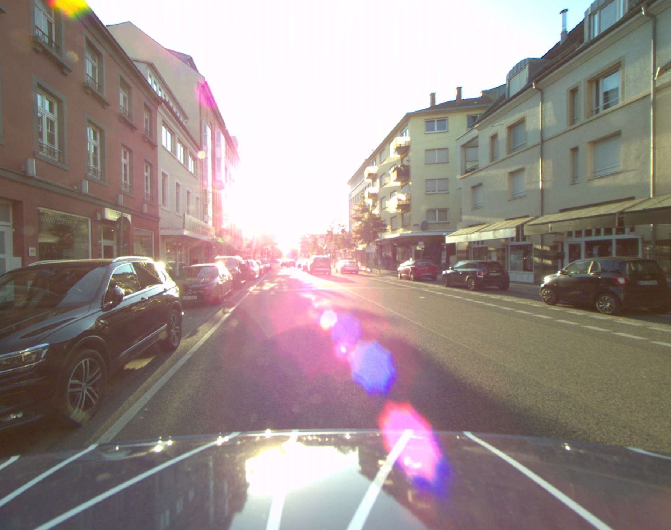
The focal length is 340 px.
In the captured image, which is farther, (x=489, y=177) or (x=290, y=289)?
(x=489, y=177)

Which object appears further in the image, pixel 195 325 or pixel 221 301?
pixel 221 301

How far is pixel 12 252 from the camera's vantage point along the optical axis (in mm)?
7383

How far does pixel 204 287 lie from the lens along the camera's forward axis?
10899mm

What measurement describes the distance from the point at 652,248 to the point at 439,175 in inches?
926

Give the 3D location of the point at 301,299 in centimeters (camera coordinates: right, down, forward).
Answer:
(-143, 135, 1307)

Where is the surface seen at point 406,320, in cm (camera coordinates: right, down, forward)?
(171, 140, 876)

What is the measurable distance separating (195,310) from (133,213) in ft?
19.9

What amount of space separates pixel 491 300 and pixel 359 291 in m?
5.37

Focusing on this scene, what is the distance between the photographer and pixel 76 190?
9614 mm

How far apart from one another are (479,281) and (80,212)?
638 inches

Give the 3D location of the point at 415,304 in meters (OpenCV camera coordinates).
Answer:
(2.61, 1.34, 11.89)

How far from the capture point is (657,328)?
885 cm

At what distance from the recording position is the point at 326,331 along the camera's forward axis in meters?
7.51

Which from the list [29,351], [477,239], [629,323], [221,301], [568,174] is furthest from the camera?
[477,239]

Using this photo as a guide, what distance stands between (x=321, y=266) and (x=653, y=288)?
2106 cm

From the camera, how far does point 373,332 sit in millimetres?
7399

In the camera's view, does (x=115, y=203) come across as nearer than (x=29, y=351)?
No

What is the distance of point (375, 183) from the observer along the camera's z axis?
162 feet

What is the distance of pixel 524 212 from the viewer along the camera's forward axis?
65.6 ft

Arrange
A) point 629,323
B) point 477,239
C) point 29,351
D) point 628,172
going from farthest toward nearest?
point 477,239, point 628,172, point 629,323, point 29,351

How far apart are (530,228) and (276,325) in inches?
574

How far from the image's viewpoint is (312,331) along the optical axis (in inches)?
296
